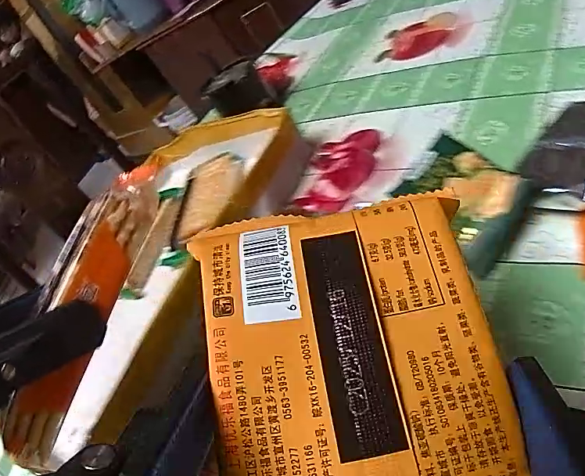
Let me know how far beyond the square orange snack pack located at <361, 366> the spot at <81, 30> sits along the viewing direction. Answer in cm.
approximately 174.7 cm
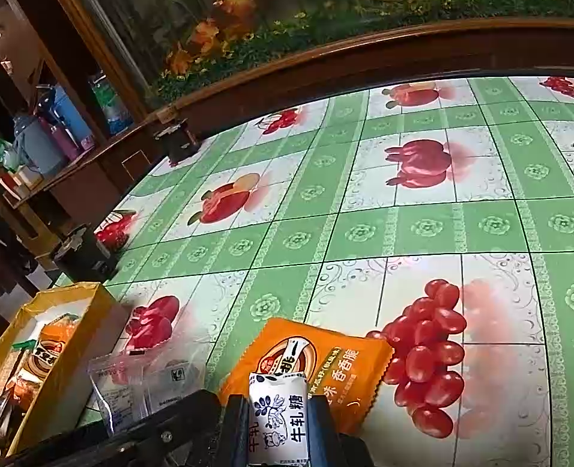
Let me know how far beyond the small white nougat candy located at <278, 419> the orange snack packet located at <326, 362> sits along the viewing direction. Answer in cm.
approximately 7.0 cm
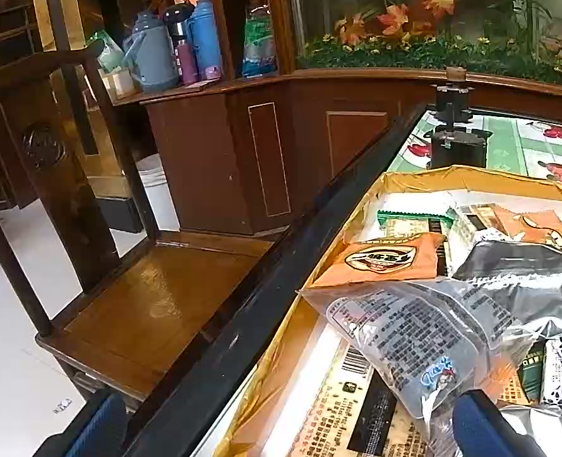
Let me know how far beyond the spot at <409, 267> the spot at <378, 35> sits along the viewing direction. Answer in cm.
approximately 104.5 cm
